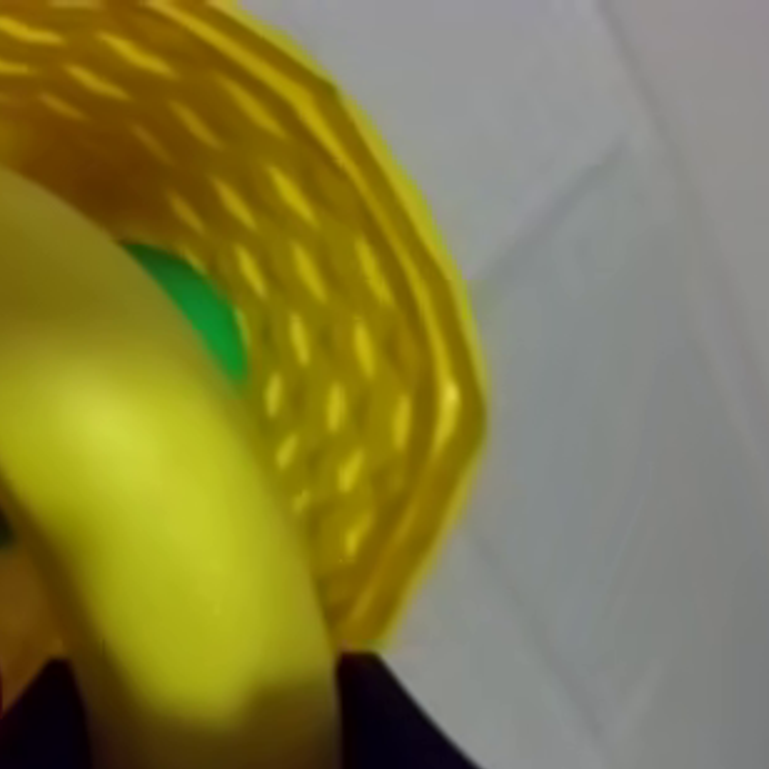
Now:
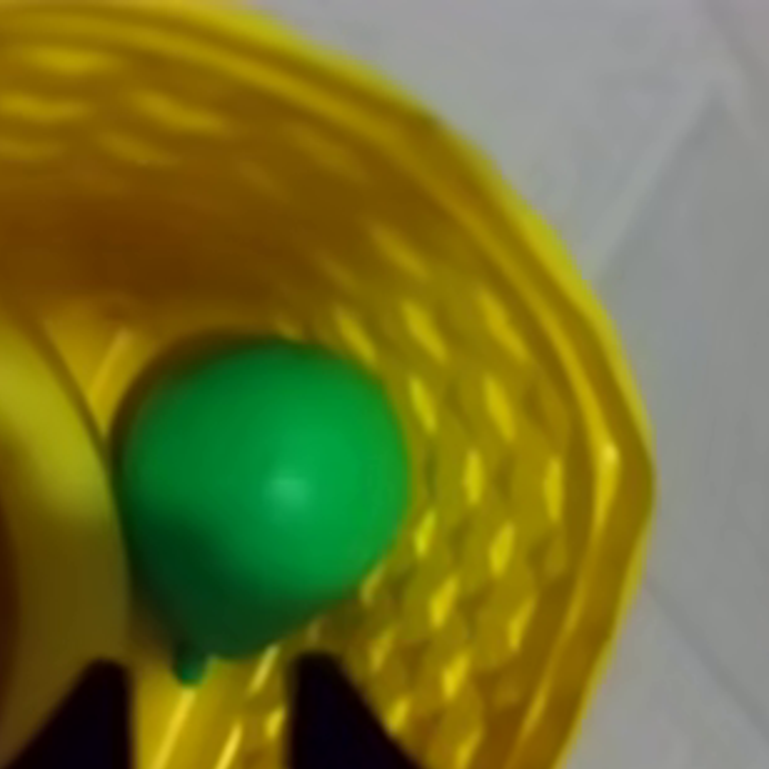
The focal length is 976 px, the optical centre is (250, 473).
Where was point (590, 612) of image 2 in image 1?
[417, 528]
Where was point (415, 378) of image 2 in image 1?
[296, 314]
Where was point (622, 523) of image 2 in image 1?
[455, 454]
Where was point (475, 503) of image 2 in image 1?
[333, 430]
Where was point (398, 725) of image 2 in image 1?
hidden
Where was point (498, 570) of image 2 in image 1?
[344, 487]
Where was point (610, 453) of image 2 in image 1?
[452, 393]
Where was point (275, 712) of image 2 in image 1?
hidden
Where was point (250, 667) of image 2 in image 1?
hidden
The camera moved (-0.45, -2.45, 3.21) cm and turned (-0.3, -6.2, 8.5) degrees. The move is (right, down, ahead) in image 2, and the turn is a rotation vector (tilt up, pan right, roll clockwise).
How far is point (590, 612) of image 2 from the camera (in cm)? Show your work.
In image 1: (417, 528)
Lens distortion: too large to triangulate
Depth by eye: about 18.7 cm
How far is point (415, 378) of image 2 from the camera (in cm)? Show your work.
In image 1: (296, 314)
Lens distortion: small
Without the rotation = (296, 314) rotated by (0.3, 6.2, -8.5) degrees = (378, 294)
Disparity in y = 294 - 378 = -84 px
Pixels from centre = 294 - 473 = -179 px
Depth = (focal length * move down - pixels from centre * move ahead) / disparity = (976 * (-2.45) - (-179) * 3.21) / (-84) = (-2391.2 - (-574.59)) / (-84) = -1816.61 / (-84) = 21.6 cm
